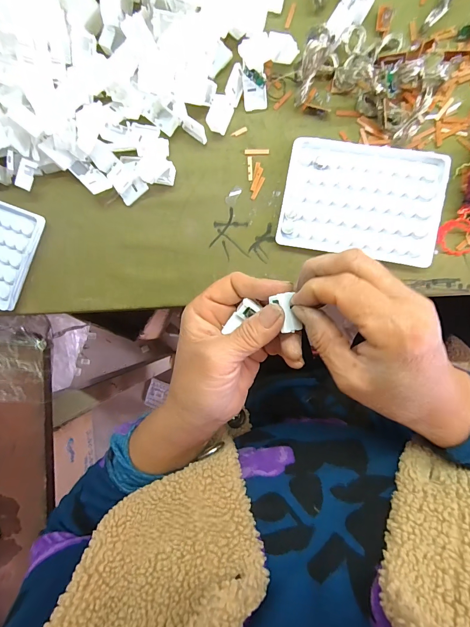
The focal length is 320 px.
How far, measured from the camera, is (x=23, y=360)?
14.18 inches

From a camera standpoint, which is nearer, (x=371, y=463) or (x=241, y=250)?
(x=371, y=463)

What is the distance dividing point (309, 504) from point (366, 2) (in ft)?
1.323

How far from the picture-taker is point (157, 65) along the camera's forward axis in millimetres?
278

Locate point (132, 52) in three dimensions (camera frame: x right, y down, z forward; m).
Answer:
(-0.088, -0.224, 0.278)

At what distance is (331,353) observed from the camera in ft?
0.662

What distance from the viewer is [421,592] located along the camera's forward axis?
16.3 centimetres

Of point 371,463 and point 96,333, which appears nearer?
point 371,463

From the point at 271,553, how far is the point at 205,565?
44 millimetres

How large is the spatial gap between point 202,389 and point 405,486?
14.7 cm

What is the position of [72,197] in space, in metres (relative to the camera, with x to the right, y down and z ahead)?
(-0.153, -0.110, 0.306)

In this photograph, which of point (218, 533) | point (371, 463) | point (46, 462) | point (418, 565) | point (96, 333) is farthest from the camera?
point (96, 333)

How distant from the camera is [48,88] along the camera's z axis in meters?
0.284

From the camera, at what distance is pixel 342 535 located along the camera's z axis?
0.688 feet

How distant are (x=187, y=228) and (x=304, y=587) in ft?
0.900

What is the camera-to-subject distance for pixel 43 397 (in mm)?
355

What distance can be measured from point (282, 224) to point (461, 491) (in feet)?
0.748

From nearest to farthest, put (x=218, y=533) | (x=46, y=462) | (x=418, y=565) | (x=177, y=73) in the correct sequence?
(x=418, y=565) → (x=218, y=533) → (x=177, y=73) → (x=46, y=462)

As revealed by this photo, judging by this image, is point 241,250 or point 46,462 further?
point 46,462

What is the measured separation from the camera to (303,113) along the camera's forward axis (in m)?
0.288

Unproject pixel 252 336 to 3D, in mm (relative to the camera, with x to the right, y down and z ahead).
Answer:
(12, 15, 216)

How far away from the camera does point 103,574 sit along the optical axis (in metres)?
0.191

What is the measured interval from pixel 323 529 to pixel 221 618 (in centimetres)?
9.3
